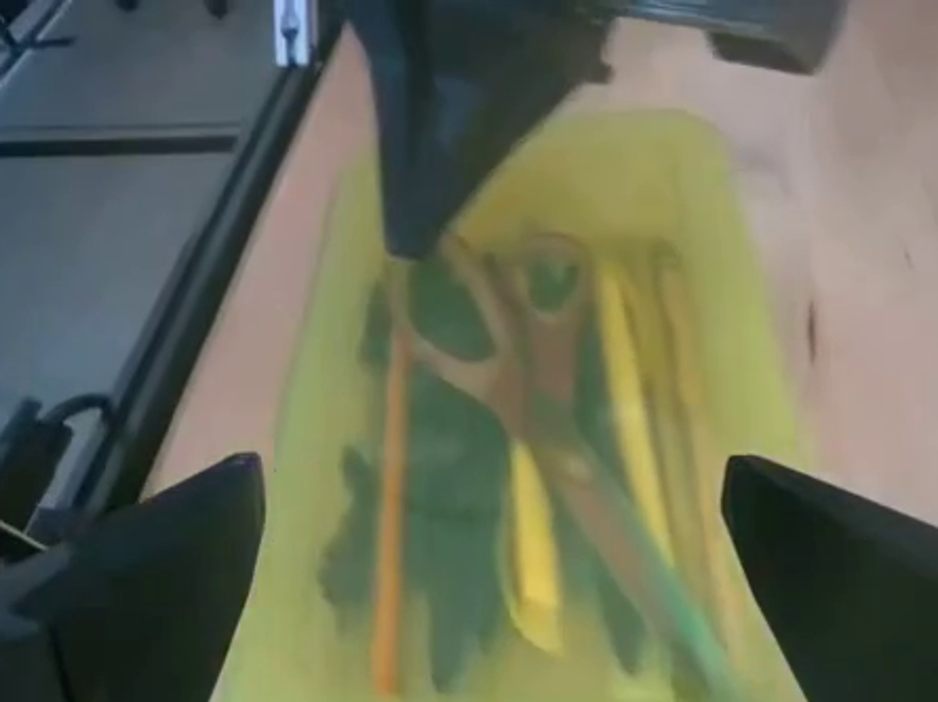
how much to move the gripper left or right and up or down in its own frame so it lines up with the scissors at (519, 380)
1.7 cm right, then 3.1 cm down

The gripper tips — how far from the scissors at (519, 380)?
13.5 cm

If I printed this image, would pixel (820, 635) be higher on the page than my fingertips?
no

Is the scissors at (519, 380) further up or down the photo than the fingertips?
up

